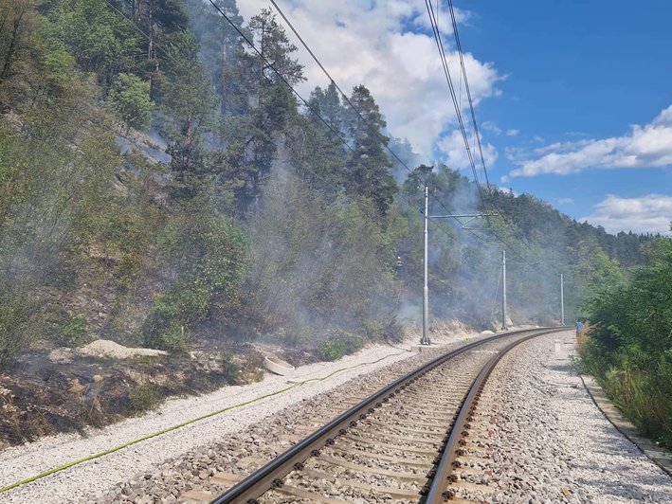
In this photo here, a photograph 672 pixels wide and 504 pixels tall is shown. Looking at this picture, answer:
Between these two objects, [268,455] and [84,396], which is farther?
[84,396]

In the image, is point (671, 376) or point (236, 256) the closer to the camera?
point (671, 376)

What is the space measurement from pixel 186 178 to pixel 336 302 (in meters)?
10.3

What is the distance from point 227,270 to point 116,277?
382 cm

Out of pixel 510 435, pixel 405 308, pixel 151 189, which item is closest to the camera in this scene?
pixel 510 435

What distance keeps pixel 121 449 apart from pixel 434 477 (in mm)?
4810

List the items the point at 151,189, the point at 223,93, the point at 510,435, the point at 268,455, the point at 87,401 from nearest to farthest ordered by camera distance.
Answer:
the point at 268,455 < the point at 510,435 < the point at 87,401 < the point at 151,189 < the point at 223,93

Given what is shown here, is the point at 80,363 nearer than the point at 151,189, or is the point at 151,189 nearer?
the point at 80,363

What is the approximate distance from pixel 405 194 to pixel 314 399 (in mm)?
62219

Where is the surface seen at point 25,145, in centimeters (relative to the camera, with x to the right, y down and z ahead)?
(-737, -253, 1129)

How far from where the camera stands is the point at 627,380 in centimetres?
1046

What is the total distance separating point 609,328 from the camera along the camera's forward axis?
14.3 metres

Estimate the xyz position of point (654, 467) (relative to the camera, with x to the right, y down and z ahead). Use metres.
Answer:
(4.27, 2.89, 6.47)

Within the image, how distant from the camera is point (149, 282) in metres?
16.8

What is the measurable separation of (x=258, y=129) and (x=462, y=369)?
2543cm

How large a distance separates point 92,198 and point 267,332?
394 inches

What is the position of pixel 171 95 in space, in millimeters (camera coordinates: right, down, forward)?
(-10974, -10435, 31761)

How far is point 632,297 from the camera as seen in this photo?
13.5 meters

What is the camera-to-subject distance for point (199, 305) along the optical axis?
1621cm

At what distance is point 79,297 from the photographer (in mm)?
14881

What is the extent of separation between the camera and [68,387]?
987 cm

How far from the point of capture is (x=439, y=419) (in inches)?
344

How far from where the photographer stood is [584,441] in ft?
25.7
